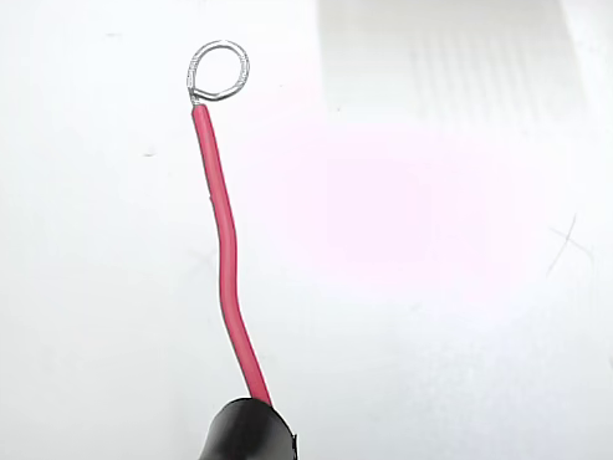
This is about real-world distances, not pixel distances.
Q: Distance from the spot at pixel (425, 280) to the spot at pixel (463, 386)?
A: About 3.4 centimeters
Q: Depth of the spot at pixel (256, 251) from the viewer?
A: About 25.7 centimeters
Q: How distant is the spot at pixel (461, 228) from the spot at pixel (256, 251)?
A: About 6.2 centimeters
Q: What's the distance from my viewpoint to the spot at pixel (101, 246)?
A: About 26.0 centimeters
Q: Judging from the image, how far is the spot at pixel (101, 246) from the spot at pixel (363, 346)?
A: About 8.6 centimeters
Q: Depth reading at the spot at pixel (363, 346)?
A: About 24.3 centimeters
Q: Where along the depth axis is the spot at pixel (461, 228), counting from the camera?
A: About 25.9 centimeters
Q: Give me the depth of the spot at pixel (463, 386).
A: About 23.7 centimeters
